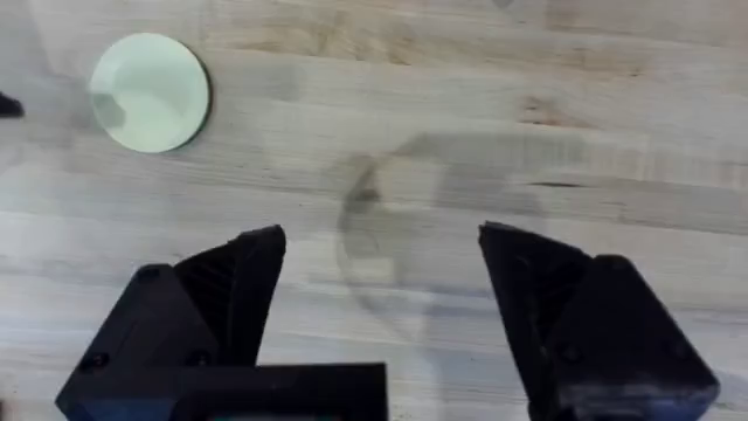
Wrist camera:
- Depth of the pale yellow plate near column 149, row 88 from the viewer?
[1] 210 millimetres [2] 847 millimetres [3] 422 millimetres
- [3]
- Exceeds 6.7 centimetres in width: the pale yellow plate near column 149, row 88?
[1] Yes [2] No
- [1]
